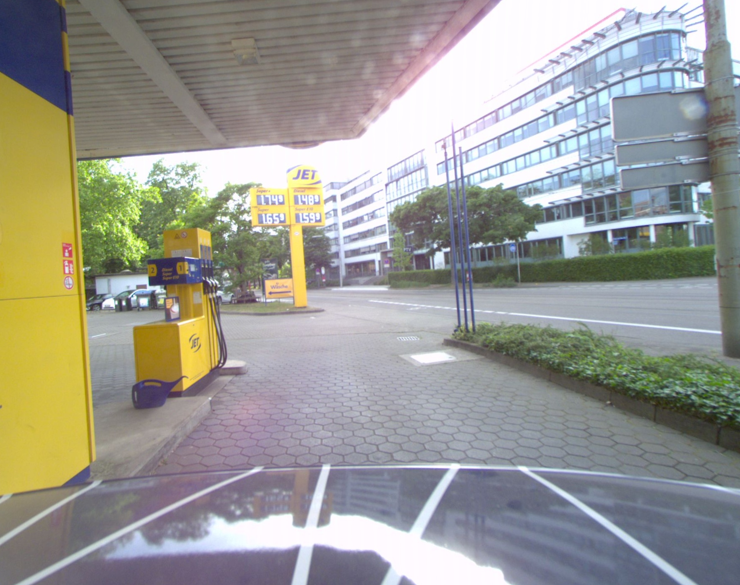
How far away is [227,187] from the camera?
25.2 meters

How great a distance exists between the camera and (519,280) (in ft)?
114

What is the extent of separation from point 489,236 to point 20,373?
101 ft

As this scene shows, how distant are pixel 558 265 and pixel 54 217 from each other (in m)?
33.4

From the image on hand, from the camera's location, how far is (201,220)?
24.3 meters

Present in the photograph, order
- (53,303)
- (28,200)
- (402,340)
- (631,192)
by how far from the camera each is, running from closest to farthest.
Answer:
(28,200), (53,303), (631,192), (402,340)

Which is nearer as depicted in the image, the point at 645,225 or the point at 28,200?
the point at 28,200

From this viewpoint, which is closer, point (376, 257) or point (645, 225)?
point (645, 225)

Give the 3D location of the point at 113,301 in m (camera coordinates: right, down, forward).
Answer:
(-19.12, 0.71, 26.47)

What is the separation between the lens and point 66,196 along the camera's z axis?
8.09ft

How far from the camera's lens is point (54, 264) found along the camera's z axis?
233cm

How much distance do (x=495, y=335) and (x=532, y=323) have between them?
5.47 meters

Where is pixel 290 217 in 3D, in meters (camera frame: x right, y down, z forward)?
(-4.42, -4.12, 20.33)

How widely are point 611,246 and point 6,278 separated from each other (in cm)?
3838

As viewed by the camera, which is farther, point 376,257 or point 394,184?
point 376,257

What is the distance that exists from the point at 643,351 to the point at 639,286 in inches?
732

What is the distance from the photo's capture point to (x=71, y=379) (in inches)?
96.9

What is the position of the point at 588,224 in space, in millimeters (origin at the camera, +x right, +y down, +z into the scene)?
(21218, -6803, 40140)

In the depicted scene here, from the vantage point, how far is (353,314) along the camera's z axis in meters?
18.7

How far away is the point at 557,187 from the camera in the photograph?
41.5 metres

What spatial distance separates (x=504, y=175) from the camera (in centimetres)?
4475

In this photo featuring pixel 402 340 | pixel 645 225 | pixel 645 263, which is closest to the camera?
pixel 402 340

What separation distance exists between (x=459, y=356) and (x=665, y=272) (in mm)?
24840
